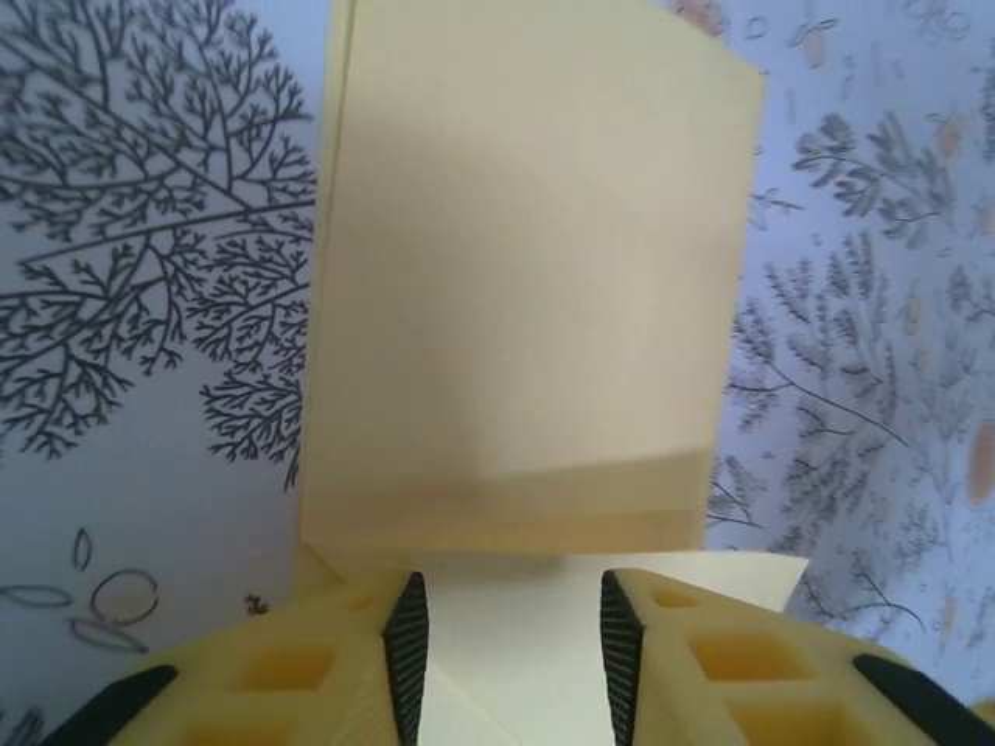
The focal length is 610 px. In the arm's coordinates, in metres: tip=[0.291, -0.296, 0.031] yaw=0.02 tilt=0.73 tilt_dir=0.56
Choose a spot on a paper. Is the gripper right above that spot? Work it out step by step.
Paper: at (516, 358)
Spot straight below the gripper: (454, 560)
Gap right in the picture ≈ 0.014 m
Gap up in the picture ≈ 0.036 m
Picture right, in the arm's axes = (cos(yaw), sin(yaw)) = (cos(0.02), sin(0.02)) = (1.000, 0.020)
Picture up, in the arm's axes = (-sin(yaw), cos(yaw)) = (-0.020, 1.000)
Move = gap right * picture right + gap up * picture up = 0.014 * (1.000, 0.020) + 0.036 * (-0.020, 1.000) = (0.013, 0.036) m
Goal = tip + move = (0.291, -0.296) + (0.013, 0.036) = (0.304, -0.260) m
Distance to move = sqrt(0.013^2 + 0.036^2) = 0.038 m
Lined up (within 0.02 m)? 0.038 >= 0.02, so no
